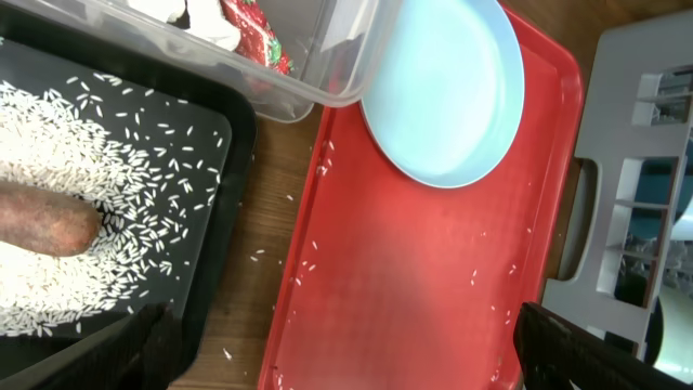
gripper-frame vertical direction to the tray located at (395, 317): Down.
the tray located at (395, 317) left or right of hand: Right.
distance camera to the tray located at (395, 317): 33 centimetres.
